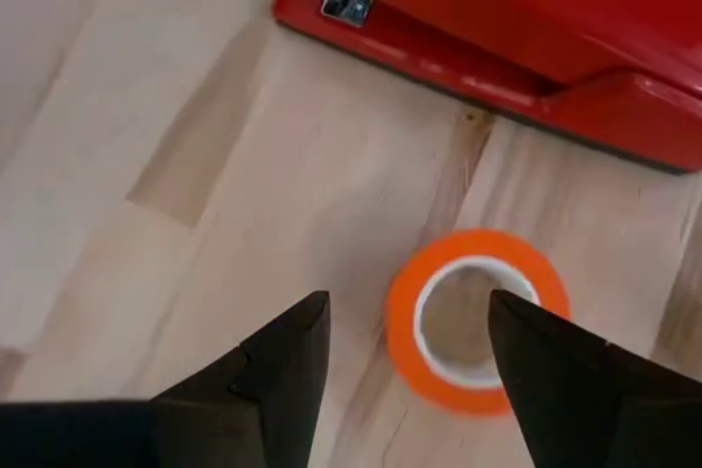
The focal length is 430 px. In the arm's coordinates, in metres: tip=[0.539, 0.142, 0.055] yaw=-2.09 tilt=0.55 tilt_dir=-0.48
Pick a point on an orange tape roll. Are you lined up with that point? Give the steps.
Orange tape roll: pixel (467, 391)
Going straight down, the gripper lands at: (409, 309)
Gap right in the image ≈ 0.019 m
Gap up in the image ≈ -0.026 m
Image right, in the arm's axes = (cos(yaw), sin(yaw)) = (cos(-2.09), sin(-2.09)) = (-0.496, -0.868)
Image up, in the arm's axes = (-sin(yaw), cos(yaw)) = (0.868, -0.496)
Move = gap right × image right + gap up × image up = 0.019 × (-0.496, -0.868) + (-0.026) × (0.868, -0.496) = (-0.032, -0.004) m
New position = tip + move = (0.539, 0.142) + (-0.032, -0.004) = (0.507, 0.138) m
Distance to move = √((-0.032)² + (-0.004)²) = 0.032 m
Lined up (within 0.02 m)? 0.032 ≥ 0.02, so no
